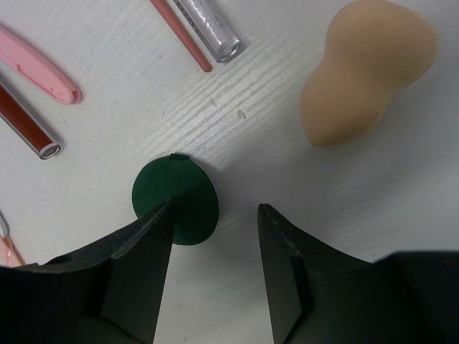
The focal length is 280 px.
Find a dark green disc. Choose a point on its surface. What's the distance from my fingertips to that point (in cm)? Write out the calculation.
Where the fingertips would meet: at (216, 208), depth ≈ 14.9 cm
Dark green disc: at (173, 201), depth ≈ 15.4 cm
Ahead = object depth − fingertip depth = 15.4 − 14.9 = 0.5 cm
Right of the fingertips ≈ -2.3 cm
Down from the fingertips ≈ -0.3 cm
Straight-line distance = √(ahead² + right² + down²) = √(0.5² + (-2.3)² + (-0.3)²) = 2.4 cm
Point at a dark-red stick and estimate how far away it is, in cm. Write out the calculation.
Position in the image: (25, 129)
Opposite edges: (14, 131), (31, 115)
Apparent size = √((31 − 14)² + (131 − 115)²) = 23 px
Real size ≈ 1.3 cm
Distance = focal length × real size ÷ apparent size = 280 × 1.3 ÷ 23 = 15.8 cm
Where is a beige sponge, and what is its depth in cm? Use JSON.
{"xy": [366, 68], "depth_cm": 9.5}
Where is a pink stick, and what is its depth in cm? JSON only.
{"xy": [39, 68], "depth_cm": 15.0}
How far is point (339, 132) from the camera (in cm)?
10.9
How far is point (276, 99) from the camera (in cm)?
13.3
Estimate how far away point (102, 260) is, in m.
0.072
